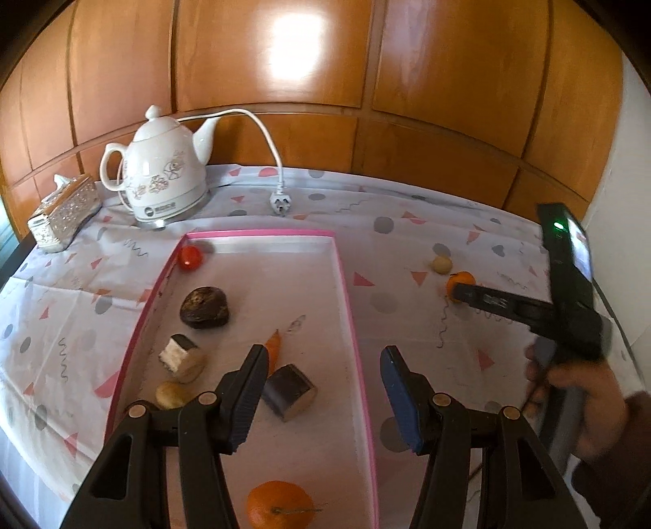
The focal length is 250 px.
Euclidean distance the pink-rimmed tray at pixel (339, 280) to the white electric kettle at pixel (161, 171): 29.9 centimeters
estimated 3D distance, the red tomato at pixel (189, 256) to the surface at (379, 146): 38.4 centimeters
distance the surface at (392, 304) to the surface at (475, 429): 20.0 centimeters
dist the surface at (330, 178) to the surface at (123, 369): 42.6 centimeters
extra camera distance the white electric kettle at pixel (161, 171) compared to the surface at (123, 369): 13.8 centimeters
